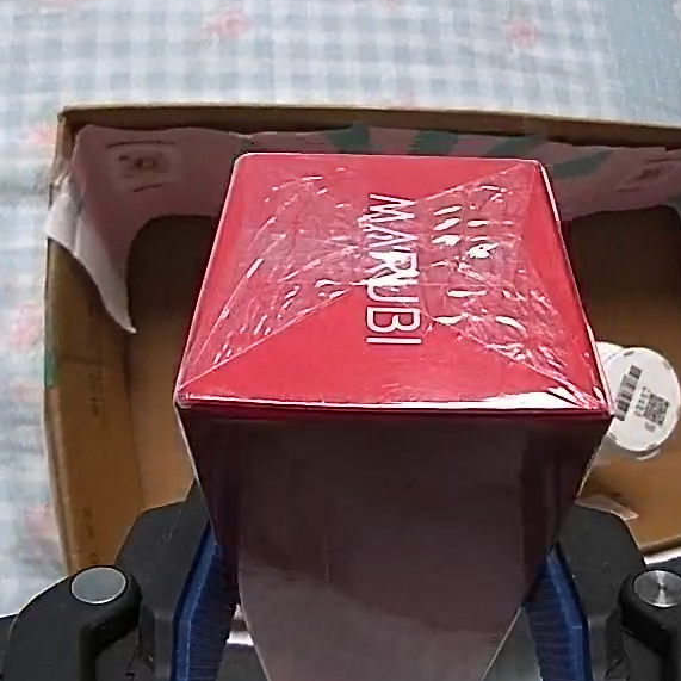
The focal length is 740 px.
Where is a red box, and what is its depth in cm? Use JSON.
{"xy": [391, 397], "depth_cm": 7.5}
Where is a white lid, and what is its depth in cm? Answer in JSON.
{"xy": [643, 387], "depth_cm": 26.4}
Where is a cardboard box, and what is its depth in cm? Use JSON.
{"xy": [119, 457], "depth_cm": 28.7}
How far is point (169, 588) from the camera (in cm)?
8.4
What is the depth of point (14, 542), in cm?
29.3
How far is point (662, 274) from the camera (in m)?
0.378
